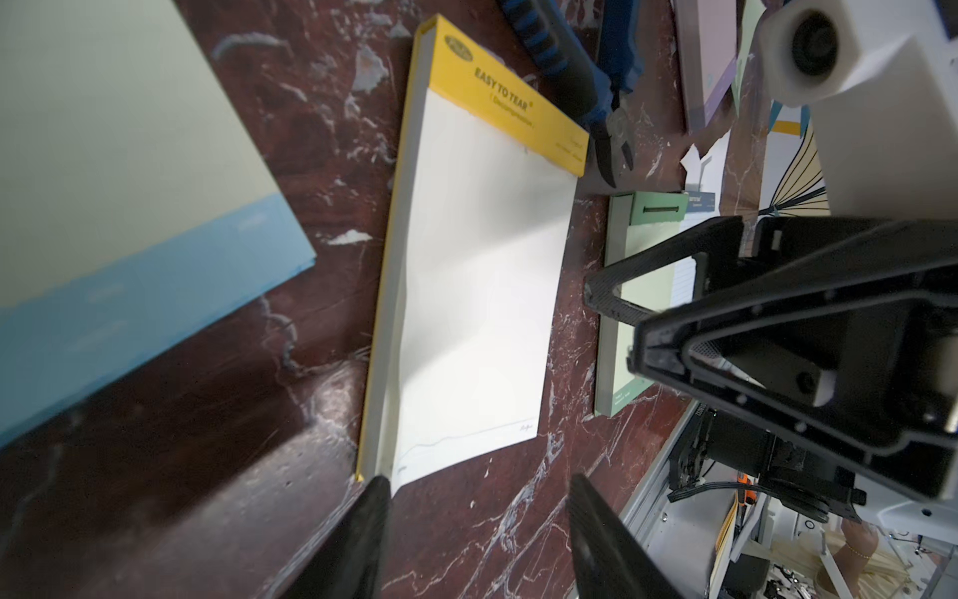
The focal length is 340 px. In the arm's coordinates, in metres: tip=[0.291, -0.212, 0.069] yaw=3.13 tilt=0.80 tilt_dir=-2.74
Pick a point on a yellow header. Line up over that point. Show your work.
Yellow header: at (470, 78)
Going straight down, the gripper lands at: (406, 432)
Gap right in the image ≈ 0.026 m
Gap up in the image ≈ 0.114 m
Image right, in the arm's axes = (cos(yaw), sin(yaw)) = (cos(3.13), sin(3.13)) = (-1.000, 0.012)
Image up, in the arm's axes = (-sin(yaw), cos(yaw)) = (-0.012, -1.000)
Move = gap right × image right + gap up × image up = 0.026 × (-1.000, 0.012) + 0.114 × (-0.012, -1.000) = (-0.027, -0.114) m
New position = tip + move = (0.291, -0.212) + (-0.027, -0.114) = (0.264, -0.326) m
Distance to move = √((-0.027)² + (-0.114)²) = 0.117 m
Already lined up (within 0.02 m)? 0.117 ≥ 0.02, so no
